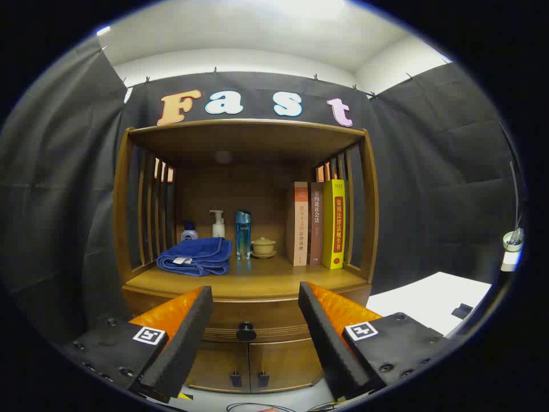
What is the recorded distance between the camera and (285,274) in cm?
44.3

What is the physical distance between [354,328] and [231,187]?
66.0cm

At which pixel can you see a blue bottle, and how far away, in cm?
(243,234), 61.4 cm

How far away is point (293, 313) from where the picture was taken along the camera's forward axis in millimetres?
313

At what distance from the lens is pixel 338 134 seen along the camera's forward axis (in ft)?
1.320

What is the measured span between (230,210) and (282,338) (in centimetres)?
51.0

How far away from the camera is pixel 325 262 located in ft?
1.676

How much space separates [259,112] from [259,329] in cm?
122.0

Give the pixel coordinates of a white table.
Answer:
(429, 300)

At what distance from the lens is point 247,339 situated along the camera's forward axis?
273 mm

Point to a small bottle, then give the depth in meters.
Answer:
(189,231), 0.602 meters

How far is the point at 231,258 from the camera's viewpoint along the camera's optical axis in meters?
0.589

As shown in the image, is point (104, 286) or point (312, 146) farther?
point (104, 286)

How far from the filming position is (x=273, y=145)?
489 mm

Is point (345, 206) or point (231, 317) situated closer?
point (231, 317)

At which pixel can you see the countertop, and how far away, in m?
[258,281], 0.397 m

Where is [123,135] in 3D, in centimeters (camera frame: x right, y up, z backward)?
(-35.3, 20.4, -31.1)

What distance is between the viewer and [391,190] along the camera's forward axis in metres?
1.060

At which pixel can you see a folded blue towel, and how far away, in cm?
(195, 255), 42.8 cm

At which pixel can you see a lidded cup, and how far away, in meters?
(263, 248), 0.595 meters

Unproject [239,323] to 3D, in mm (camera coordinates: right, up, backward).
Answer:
(-60, -264, -296)

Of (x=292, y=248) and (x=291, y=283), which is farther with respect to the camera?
(x=292, y=248)

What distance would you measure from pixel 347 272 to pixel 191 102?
1344 millimetres
